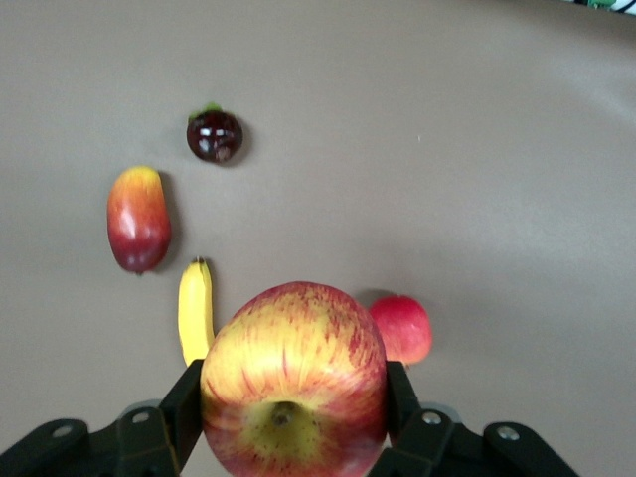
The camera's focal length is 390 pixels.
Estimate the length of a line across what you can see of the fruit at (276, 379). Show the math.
True size: about 6.3 cm
Opposite edges: (201, 379), (386, 379)
Size in pixels = 386 - 201 = 185 px
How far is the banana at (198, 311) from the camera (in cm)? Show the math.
True size: about 3.8 cm
Opposite edges: (177, 311), (211, 311)
Size in pixels = 211 - 177 = 34 px
Depth = focal length * true size / size in pixels = 390 * 3.8 / 34 = 43.6 cm
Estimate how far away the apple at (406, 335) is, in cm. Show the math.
True size: about 7.5 cm
Opposite edges: (392, 295), (416, 362)
Size in pixels = sqrt((416 - 392)^2 + (362 - 295)^2) = 71 px
Depth = focal length * true size / size in pixels = 390 * 7.5 / 71 = 41.2 cm
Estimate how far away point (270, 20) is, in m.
0.443
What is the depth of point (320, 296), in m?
0.141
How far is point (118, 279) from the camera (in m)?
0.475
